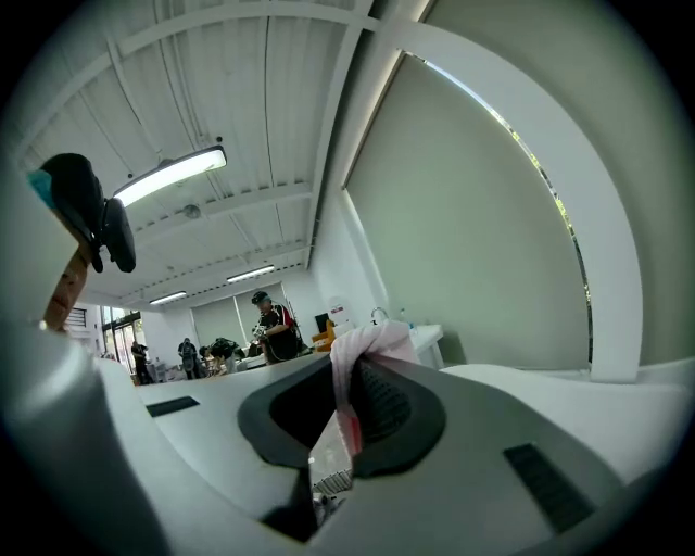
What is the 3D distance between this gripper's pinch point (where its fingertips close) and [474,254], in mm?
978

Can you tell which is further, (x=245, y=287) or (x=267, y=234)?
(x=245, y=287)

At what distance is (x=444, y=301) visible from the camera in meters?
1.035

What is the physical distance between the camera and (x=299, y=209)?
2.602 meters

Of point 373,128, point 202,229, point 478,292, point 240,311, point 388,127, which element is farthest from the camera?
point 240,311

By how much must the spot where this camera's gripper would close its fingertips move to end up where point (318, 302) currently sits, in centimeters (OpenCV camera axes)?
(-84.2, 82.9, 459.4)

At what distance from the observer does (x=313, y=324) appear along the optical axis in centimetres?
453.9

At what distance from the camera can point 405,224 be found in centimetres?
120.8

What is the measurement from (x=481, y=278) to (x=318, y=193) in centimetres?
209.7

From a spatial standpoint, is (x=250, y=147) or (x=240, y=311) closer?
(x=250, y=147)

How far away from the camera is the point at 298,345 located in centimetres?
193.5

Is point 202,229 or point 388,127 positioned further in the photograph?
point 202,229

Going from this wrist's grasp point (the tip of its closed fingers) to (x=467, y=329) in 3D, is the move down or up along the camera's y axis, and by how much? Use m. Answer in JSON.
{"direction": "down", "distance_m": 0.319}

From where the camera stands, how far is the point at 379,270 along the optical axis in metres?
1.739

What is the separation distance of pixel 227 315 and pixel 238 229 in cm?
288.8

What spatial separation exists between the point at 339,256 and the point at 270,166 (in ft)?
4.783

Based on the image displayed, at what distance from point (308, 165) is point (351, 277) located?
5.000 ft

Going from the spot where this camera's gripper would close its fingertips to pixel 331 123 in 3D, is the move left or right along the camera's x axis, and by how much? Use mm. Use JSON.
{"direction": "left", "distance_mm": 136}

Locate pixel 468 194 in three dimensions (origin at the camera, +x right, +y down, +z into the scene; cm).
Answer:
(63.6, -40.8, 70.0)

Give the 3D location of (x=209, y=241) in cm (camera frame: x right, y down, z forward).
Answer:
(-240.7, -53.3, 232.3)

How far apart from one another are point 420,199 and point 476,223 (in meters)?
0.417

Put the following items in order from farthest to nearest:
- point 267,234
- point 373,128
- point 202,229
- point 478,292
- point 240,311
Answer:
point 240,311 → point 267,234 → point 202,229 → point 373,128 → point 478,292

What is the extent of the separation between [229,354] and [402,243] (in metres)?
3.968

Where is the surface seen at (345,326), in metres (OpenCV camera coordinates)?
(-0.030, 0.855, 2.515)

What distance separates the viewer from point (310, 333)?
14.711 ft

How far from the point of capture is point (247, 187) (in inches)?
67.87

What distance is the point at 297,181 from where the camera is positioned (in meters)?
2.006
